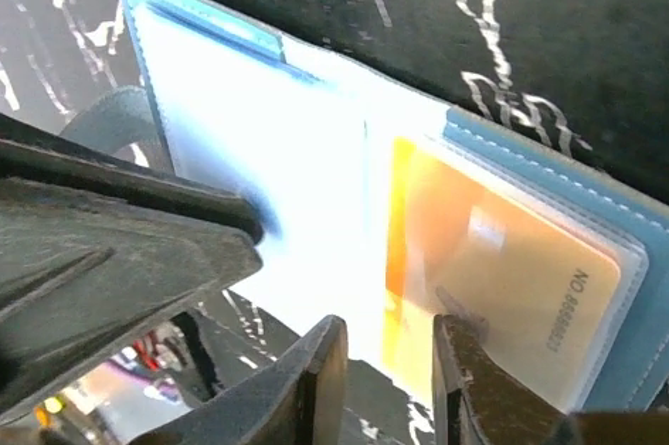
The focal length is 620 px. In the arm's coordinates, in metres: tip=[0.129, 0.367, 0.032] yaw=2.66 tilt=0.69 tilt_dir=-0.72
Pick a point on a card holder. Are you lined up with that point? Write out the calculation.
Card holder: at (435, 217)
Where the gripper would land, going straight down: (413, 302)
Offset right in the picture ≈ 0.006 m
Offset up in the picture ≈ 0.029 m
Picture right, in the arm's axes = (cos(yaw), sin(yaw)) = (cos(2.66), sin(2.66)) = (-0.886, 0.463)
Picture up, in the arm's axes = (-sin(yaw), cos(yaw)) = (-0.463, -0.886)
Move = offset right × picture right + offset up × picture up = 0.006 × (-0.886, 0.463) + 0.029 × (-0.463, -0.886) = (-0.019, -0.023) m
Target = tip + move = (0.129, 0.367) + (-0.019, -0.023) = (0.110, 0.344) m
Length of the move = √((-0.019)² + (-0.023)²) = 0.030 m
Lined up (within 0.02 m)? 0.030 ≥ 0.02, so no
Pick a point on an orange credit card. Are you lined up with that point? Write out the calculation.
Orange credit card: at (489, 264)
Where the gripper would land, going straight down: (413, 302)
Offset right in the picture ≈ 0.020 m
Offset up in the picture ≈ 0.024 m
Picture right, in the arm's axes = (cos(yaw), sin(yaw)) = (cos(2.66), sin(2.66)) = (-0.886, 0.463)
Picture up, in the arm's axes = (-sin(yaw), cos(yaw)) = (-0.463, -0.886)
Move = offset right × picture right + offset up × picture up = 0.020 × (-0.886, 0.463) + 0.024 × (-0.463, -0.886) = (-0.029, -0.012) m
Target = tip + move = (0.129, 0.367) + (-0.029, -0.012) = (0.100, 0.355) m
Length of the move = √((-0.029)² + (-0.012)²) = 0.031 m
Lined up (within 0.02 m)? 0.031 ≥ 0.02, so no
